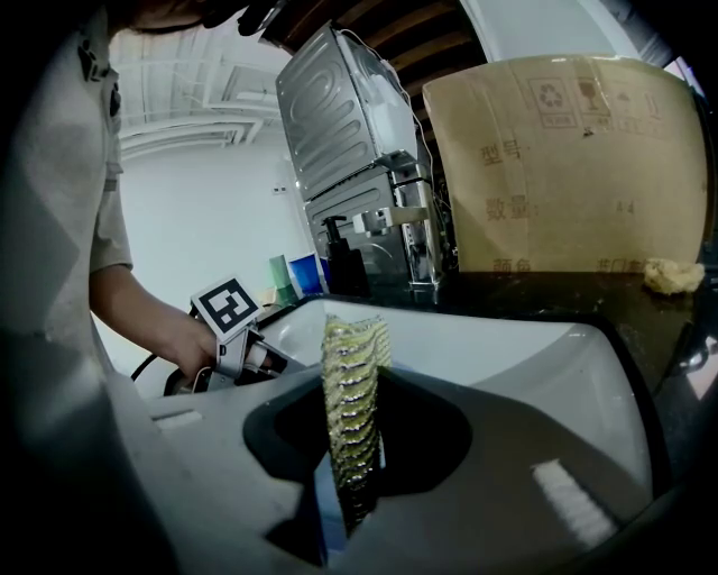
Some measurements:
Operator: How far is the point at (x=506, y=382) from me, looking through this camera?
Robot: The depth is 15 cm.
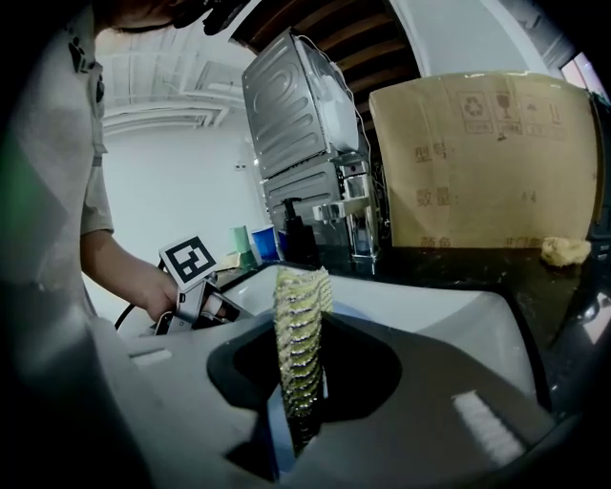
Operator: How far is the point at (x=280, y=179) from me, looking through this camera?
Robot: The depth is 73 cm.
